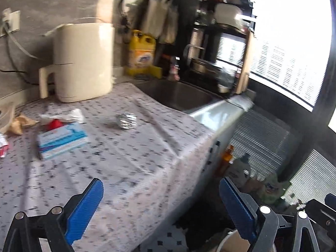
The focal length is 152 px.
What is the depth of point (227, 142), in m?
0.73
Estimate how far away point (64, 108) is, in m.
0.40
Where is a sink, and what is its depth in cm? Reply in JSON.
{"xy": [178, 95], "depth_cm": 76.2}
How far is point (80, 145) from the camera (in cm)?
28.6
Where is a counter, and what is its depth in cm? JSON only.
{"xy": [116, 167], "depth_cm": 25.6}
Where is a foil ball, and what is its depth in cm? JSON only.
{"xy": [126, 121], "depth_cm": 34.0}
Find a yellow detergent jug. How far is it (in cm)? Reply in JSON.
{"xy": [142, 53], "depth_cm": 68.4}
